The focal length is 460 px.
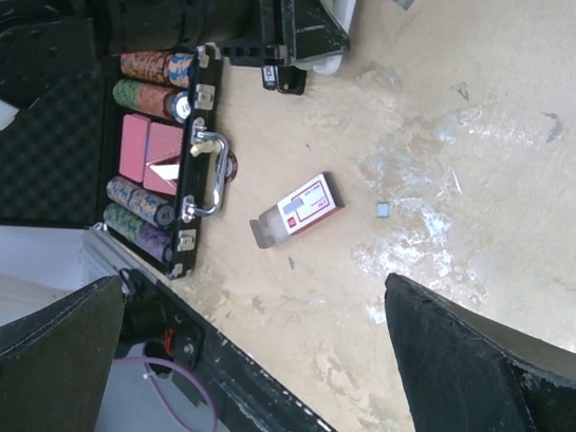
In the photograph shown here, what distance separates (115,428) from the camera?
808 mm

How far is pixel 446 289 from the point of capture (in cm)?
38.4

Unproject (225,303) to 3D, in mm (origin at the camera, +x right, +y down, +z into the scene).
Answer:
(-81, 112, 580)

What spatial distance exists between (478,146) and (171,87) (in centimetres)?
38.5

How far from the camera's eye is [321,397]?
0.48 metres

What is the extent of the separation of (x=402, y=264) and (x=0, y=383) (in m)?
0.37

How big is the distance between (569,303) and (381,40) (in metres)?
0.26

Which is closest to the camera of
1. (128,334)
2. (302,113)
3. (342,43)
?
(342,43)

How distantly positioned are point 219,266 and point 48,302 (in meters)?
0.20

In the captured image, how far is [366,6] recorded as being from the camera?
41.9cm

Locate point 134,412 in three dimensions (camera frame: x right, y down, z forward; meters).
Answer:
(-0.263, 0.337, 0.757)

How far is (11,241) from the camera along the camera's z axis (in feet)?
2.50

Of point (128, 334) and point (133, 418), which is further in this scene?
point (133, 418)

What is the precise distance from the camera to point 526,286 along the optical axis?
34.3 centimetres

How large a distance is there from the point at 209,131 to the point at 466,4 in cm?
31.8

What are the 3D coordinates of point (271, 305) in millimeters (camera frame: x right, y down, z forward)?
(-20, 103, 525)

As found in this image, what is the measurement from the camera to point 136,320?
0.62m

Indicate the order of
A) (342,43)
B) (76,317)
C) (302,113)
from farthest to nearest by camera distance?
1. (302,113)
2. (342,43)
3. (76,317)

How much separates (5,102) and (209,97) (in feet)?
0.97

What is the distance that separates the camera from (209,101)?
54.0 centimetres

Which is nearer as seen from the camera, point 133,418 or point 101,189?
point 101,189

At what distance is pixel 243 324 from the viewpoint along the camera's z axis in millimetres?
559
